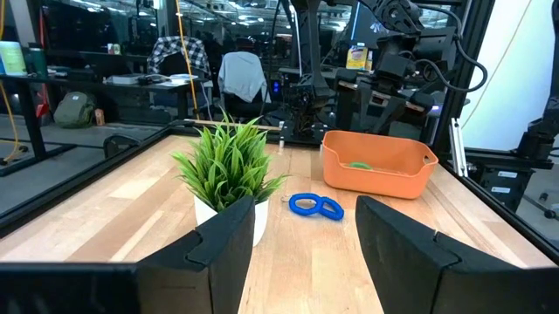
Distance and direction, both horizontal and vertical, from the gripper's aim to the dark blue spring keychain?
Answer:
7.2 cm right and 17.6 cm down, roughly.
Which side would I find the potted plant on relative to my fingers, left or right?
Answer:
From what I can see, left.
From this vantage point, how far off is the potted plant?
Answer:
About 29.3 cm.
